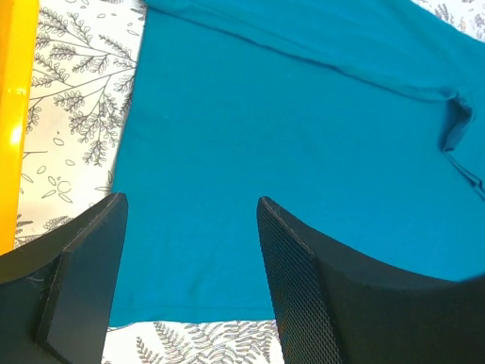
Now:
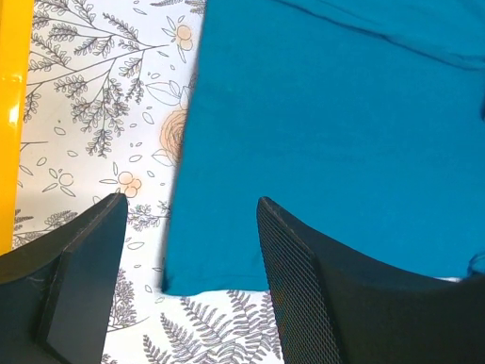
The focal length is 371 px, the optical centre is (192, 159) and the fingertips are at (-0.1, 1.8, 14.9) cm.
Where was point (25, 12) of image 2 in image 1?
[30, 34]
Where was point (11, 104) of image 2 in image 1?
[16, 115]
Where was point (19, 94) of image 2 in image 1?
[23, 107]
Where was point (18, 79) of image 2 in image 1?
[22, 93]
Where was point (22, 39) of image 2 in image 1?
[26, 57]
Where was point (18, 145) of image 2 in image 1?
[21, 154]
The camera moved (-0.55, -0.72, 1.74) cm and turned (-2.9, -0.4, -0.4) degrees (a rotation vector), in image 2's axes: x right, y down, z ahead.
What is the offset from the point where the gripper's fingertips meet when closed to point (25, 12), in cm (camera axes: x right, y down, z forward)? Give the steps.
Match in image 1: (30, 34)
Lens distortion: small
With the camera's turn undone = (30, 34) rotated by (2.9, 0.4, 0.4) degrees = (31, 12)
Disparity in x = 31 - 25 = 6 px, too small to triangulate
Estimated depth ≈ 15.5 cm
Right of the camera = (x - centre x) * depth / focal length = (25 - 192) * 15.5 / 371 = -7.0 cm
Down from the camera = (y - centre y) * depth / focal length = (12 - 159) * 15.5 / 371 = -6.1 cm
Offset = (right, down, depth) - fingertips = (-7.0, -6.1, 15.5) - (-0.1, 1.8, 14.9) = (-6.9, -7.9, 0.6) cm
Between the fingers? no
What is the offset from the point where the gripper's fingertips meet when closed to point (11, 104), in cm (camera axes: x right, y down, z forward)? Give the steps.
Match in image 1: (16, 115)
Lens distortion: small
With the camera's turn undone = (16, 115) rotated by (2.9, 0.4, 0.4) degrees = (18, 95)
Disparity in y = 95 - 104 = -9 px, too small to triangulate
Estimated depth ≈ 15.5 cm
Right of the camera = (x - centre x) * depth / focal length = (11 - 192) * 15.5 / 371 = -7.6 cm
Down from the camera = (y - centre y) * depth / focal length = (104 - 159) * 15.5 / 371 = -2.3 cm
Offset = (right, down, depth) - fingertips = (-7.6, -2.3, 15.5) - (-0.1, 1.8, 14.9) = (-7.5, -4.1, 0.6) cm
Between the fingers? no
